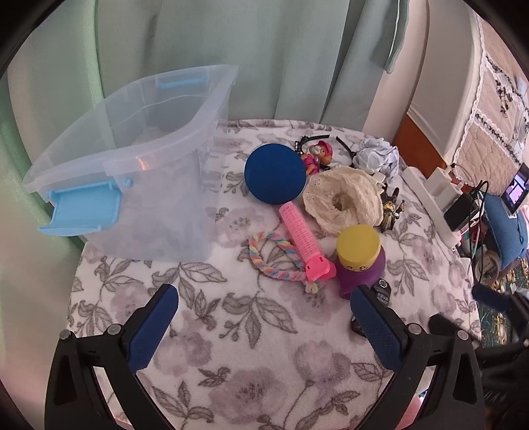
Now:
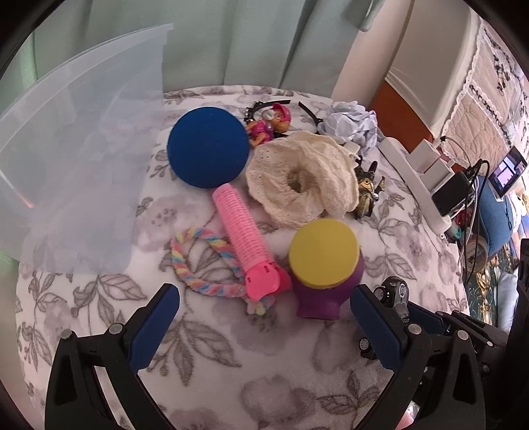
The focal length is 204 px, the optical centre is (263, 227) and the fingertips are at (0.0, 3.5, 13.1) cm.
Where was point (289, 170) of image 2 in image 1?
[334, 194]
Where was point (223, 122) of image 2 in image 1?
[288, 157]
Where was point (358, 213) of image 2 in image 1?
[383, 227]
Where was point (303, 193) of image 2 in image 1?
[343, 211]
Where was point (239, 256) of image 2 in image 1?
[301, 252]
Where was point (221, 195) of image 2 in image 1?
[286, 210]
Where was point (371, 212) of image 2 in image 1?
[392, 226]
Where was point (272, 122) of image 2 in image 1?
[319, 156]
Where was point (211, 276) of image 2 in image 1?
[278, 266]
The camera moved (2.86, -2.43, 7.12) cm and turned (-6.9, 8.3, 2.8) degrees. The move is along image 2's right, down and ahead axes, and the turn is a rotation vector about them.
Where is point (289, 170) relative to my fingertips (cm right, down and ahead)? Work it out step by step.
Same point in image 1: (334, 194)
Lens distortion: too large to triangulate
Depth by eye: about 19.2 cm
Right of the camera: about 2.5 cm
Down from the camera: about -5.6 cm
From the fingertips = (right, down, depth) - fingertips = (2.5, -5.6, 19.2) - (0.0, 3.5, 13.1) = (2.5, -9.1, 6.1) cm
Between the fingers? no
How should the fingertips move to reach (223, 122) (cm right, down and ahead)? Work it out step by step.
Same point in image 1: (288, 157)
Lens distortion: too large to triangulate
Depth by eye: about 17.4 cm
Right of the camera: about -3.8 cm
Down from the camera: about -10.0 cm
From the fingertips = (right, down, depth) - fingertips = (-3.8, -10.0, 17.4) - (0.0, 3.5, 13.1) = (-3.8, -13.5, 4.3) cm
Between the fingers? no
